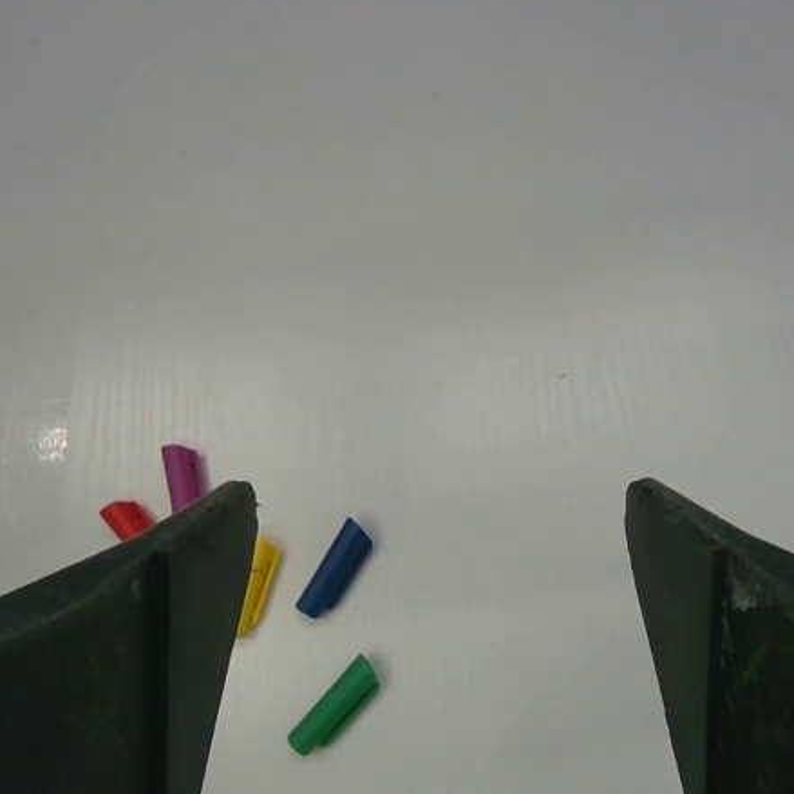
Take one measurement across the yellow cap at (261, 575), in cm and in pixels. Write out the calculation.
Real size ~ 3.5 cm
Edges: (251, 628), (269, 542)
Size in the image = sqrt((269 - 251)**2 + (628 - 542)**2) = 88 px
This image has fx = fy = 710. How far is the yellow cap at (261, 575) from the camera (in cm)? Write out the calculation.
Distance = focal length * real size / size in the image = 710 * 3.5 / 88 = 28.2 cm
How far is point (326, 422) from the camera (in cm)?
31.2
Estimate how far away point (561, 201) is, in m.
0.333
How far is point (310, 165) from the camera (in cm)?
35.2
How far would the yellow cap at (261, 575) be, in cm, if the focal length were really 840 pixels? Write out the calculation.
Distance = focal length * real size / size in the image = 840 * 3.5 / 88 = 33.4 cm
